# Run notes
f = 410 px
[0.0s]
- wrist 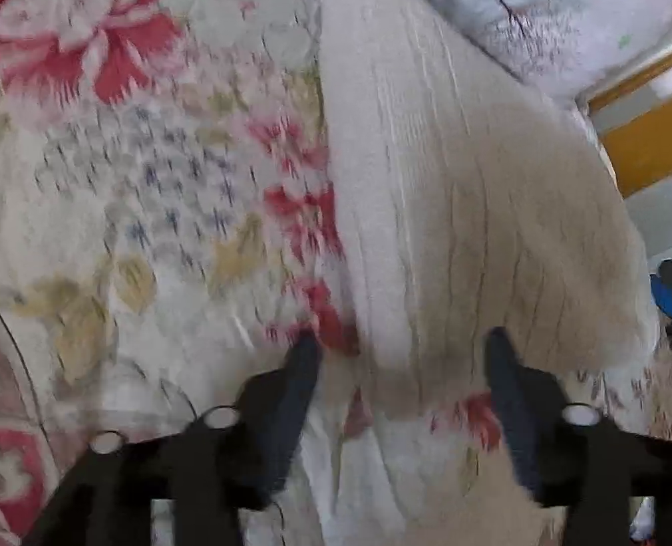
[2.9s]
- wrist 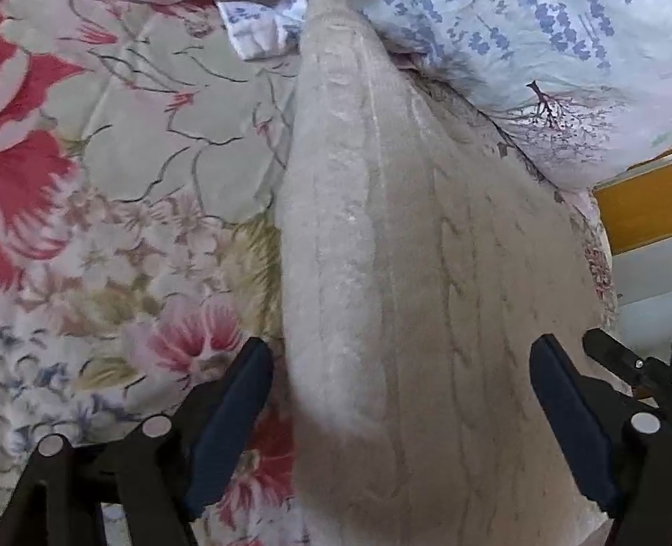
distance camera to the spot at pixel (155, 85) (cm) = 11.6
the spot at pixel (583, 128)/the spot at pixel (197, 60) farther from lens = spot at pixel (583, 128)
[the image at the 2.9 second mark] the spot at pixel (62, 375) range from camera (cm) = 8.3
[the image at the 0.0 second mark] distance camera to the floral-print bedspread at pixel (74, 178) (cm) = 10.4
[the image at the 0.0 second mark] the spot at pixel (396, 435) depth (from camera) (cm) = 14.1
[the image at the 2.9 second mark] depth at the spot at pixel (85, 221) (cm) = 9.5
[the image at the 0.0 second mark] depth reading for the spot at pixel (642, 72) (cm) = 55.7
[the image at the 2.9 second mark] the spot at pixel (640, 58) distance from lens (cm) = 19.4
